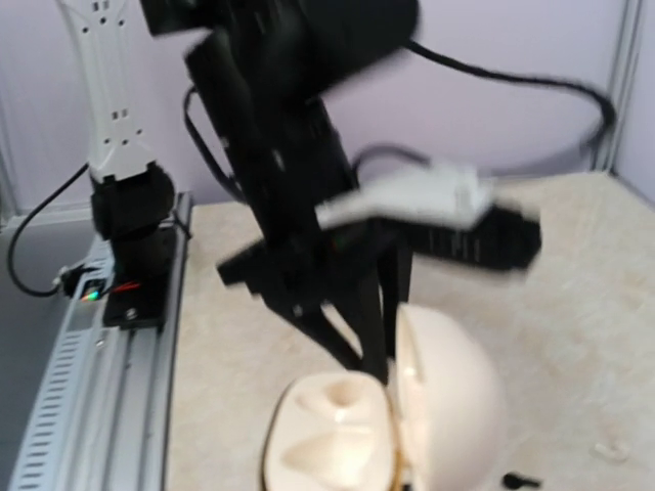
Q1. how far away is the surface at x=312, y=366 from the camera in this shot
[cm]
A1. 49.0

Q2. Estimate depth: the surface at x=206, y=235. [cm]
A2. 69.8

Q3. In three-dimensional space, how far apart are the surface at x=206, y=235 and the surface at x=177, y=344? [cm]
A3. 21.2

Q4. What's the z-distance of the surface at x=99, y=48 from the camera? [cm]
A4. 44.8

Q5. Is the surface at x=73, y=288 less than 32 centimeters away from where the picture was taken? Yes or no?
A5. No.

Q6. Judge whether the surface at x=192, y=412 lies more than 60 centimeters away from the camera. Yes or no?
A6. No.

Q7. Which lies at a shorter distance from the camera: the surface at x=69, y=18 or the surface at x=177, y=344?
A7. surface at x=69, y=18

Q8. Using depth, how far is the surface at x=73, y=288 from the surface at x=69, y=18? [cm]
A8. 32.3

